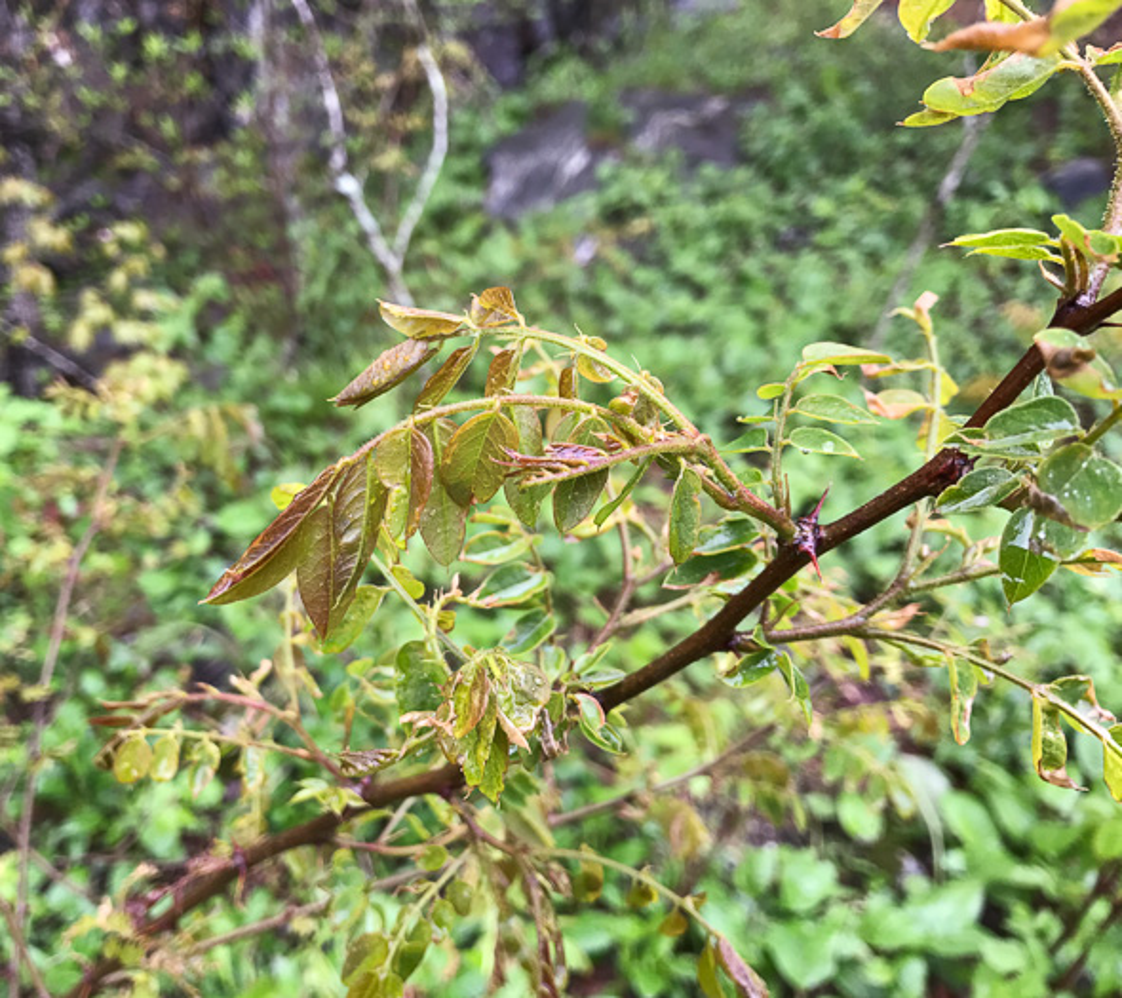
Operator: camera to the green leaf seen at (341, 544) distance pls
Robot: ~15.3 centimetres
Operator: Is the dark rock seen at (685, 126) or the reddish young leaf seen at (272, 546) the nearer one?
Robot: the reddish young leaf
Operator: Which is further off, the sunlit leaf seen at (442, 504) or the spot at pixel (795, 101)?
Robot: the spot at pixel (795, 101)
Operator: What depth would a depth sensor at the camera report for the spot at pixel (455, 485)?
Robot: ~16.0 centimetres
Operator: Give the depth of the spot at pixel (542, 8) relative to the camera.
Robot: ~267.6 centimetres
